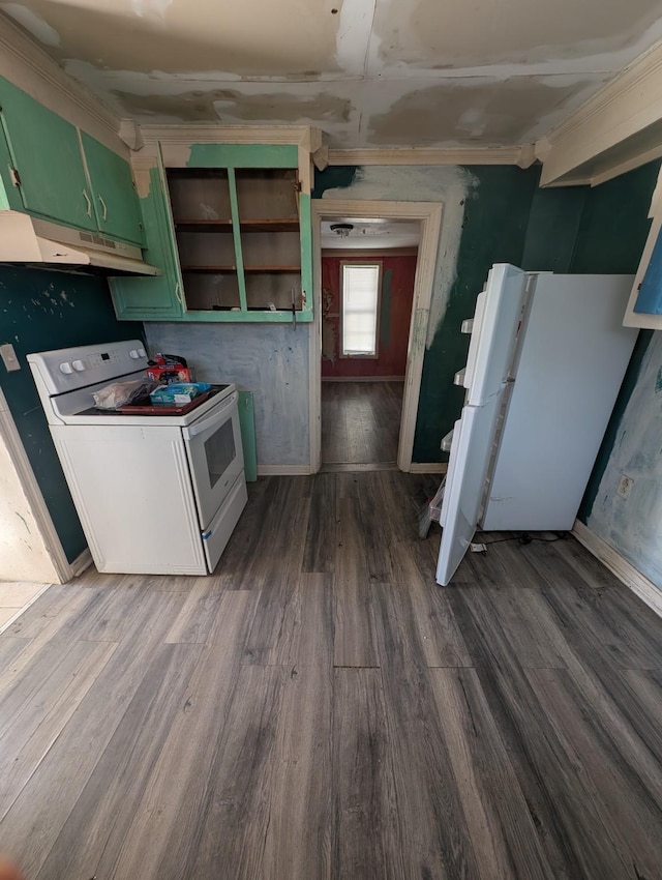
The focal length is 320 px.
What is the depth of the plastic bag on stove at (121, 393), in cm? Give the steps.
Edge pixels: (94, 403), (157, 384)
True size ~ 34.6 cm
Apparent size = sqrt((157 - 94)**2 + (403 - 384)**2) = 66 px
Distance from the camera = focal length * true size / apparent size = 320 * 34.6 / 66 = 167.8 cm
